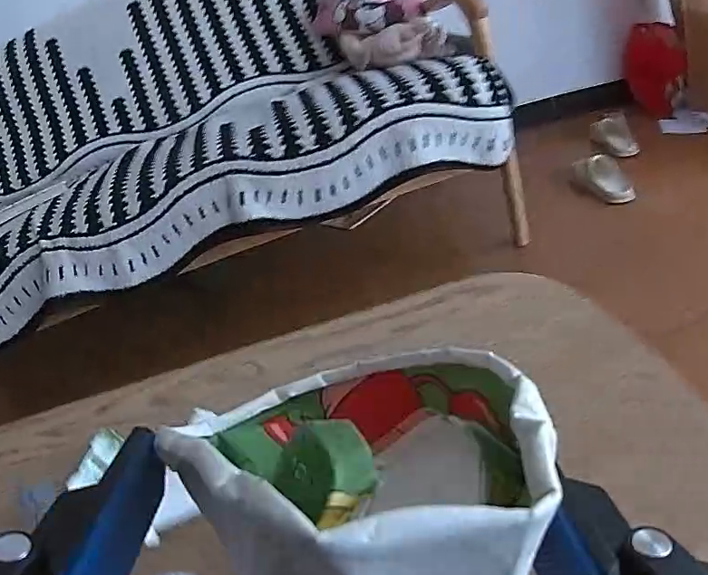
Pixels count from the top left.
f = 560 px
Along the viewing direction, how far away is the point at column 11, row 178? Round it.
The point at column 11, row 178 sits about 56 inches away.
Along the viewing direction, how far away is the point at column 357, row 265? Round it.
The point at column 357, row 265 sits about 61 inches away.
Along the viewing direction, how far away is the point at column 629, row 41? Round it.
The point at column 629, row 41 sits about 78 inches away.
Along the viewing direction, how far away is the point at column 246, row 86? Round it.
The point at column 246, row 86 sits about 59 inches away.
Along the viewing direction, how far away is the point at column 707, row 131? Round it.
The point at column 707, row 131 sits about 68 inches away.
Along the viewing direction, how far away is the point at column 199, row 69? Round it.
The point at column 199, row 69 sits about 58 inches away.
